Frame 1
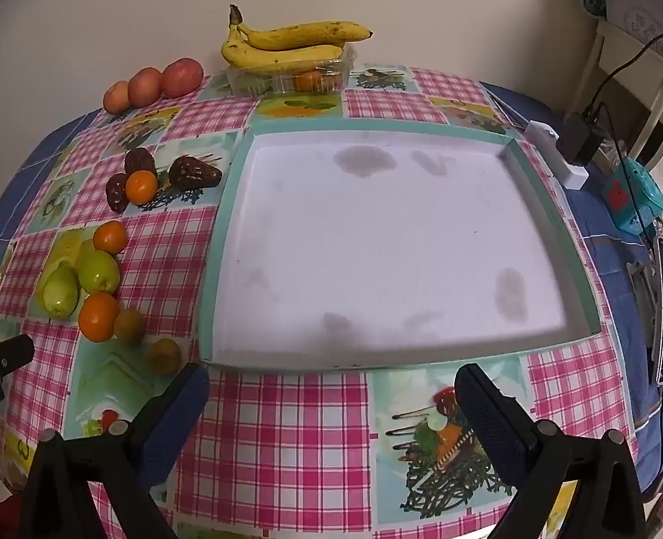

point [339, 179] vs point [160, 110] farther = Point [160, 110].
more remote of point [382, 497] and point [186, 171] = Point [186, 171].
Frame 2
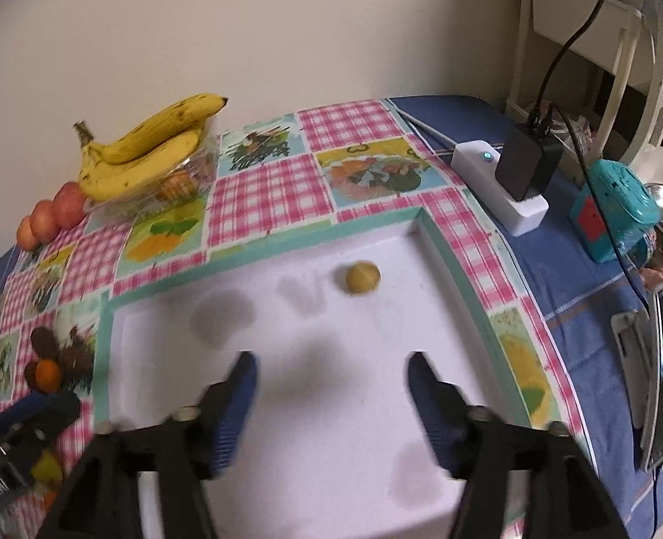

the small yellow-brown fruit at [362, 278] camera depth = 21 cm.
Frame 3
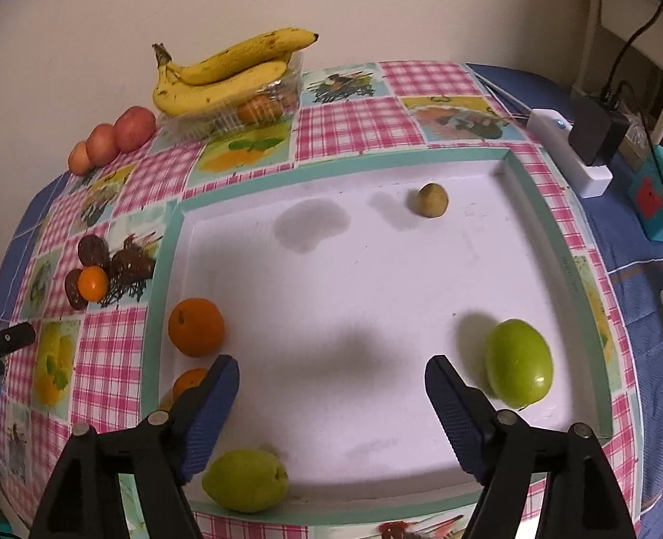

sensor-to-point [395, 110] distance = 29 cm.
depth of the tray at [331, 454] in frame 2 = 16 cm.
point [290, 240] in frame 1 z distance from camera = 22 cm.
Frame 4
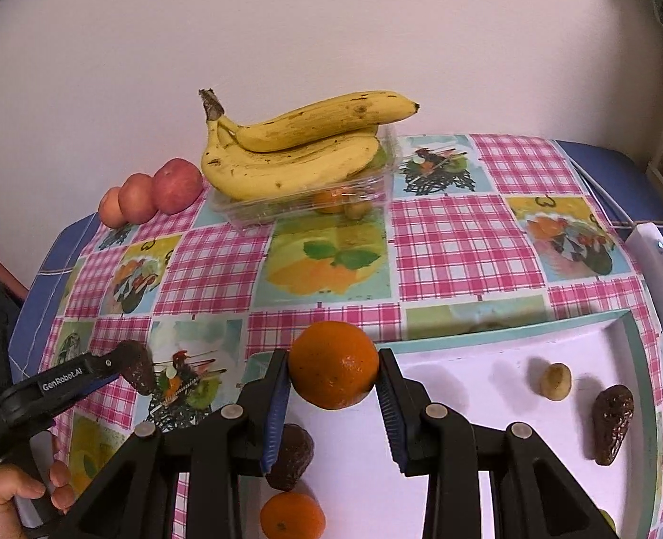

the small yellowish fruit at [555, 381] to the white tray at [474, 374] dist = 6 cm.
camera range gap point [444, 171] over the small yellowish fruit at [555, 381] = 17 cm.
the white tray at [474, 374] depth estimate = 17 cm.
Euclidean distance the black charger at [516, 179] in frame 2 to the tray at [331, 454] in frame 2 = 26 cm.
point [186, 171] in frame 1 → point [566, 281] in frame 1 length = 37 cm.
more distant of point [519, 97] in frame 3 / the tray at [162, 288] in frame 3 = Point [519, 97] in frame 3.
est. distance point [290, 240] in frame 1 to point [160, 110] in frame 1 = 38 cm.
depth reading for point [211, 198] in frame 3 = 23 cm.
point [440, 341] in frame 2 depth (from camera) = 19 cm.
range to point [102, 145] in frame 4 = 37 cm.
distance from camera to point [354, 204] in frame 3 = 22 cm.
